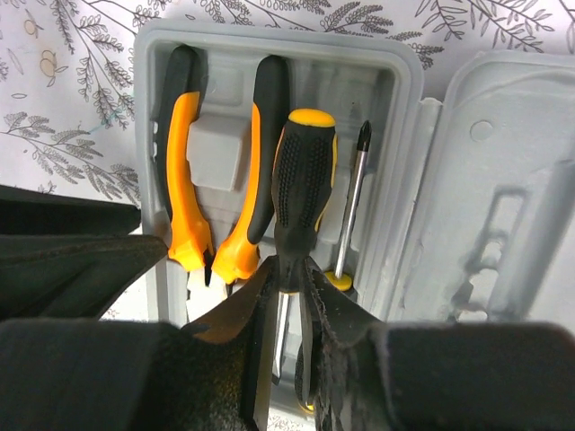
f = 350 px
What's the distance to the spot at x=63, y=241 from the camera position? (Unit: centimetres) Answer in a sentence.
The spot at x=63, y=241 has a depth from the camera of 14.7 centimetres.
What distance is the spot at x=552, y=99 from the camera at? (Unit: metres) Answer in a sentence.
In camera coordinates, the spot at x=552, y=99 has a depth of 0.136 metres.
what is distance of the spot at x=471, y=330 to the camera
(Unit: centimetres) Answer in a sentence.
The z-distance from the camera to the spot at x=471, y=330 is 3.3 centimetres.
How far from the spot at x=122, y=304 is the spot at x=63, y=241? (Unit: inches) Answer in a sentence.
The spot at x=63, y=241 and the spot at x=122, y=304 are 4.3 inches apart.
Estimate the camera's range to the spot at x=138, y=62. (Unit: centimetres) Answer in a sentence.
The distance from the camera to the spot at x=138, y=62 is 15.3 centimetres.
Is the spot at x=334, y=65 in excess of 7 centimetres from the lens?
yes
